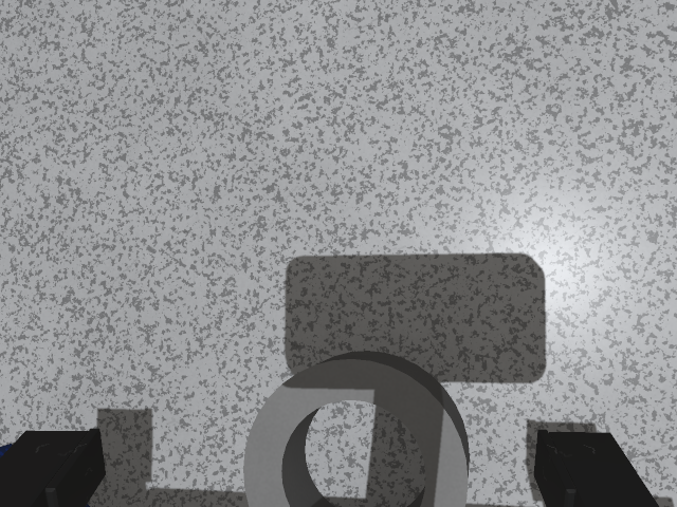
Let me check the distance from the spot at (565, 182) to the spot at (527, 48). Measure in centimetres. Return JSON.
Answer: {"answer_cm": 3.5}
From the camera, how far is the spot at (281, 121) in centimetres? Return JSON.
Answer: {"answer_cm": 16.5}
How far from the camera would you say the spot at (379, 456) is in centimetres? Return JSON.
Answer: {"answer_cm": 15.5}
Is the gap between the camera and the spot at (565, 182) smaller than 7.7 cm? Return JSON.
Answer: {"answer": false}
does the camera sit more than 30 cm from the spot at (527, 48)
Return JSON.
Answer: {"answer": false}
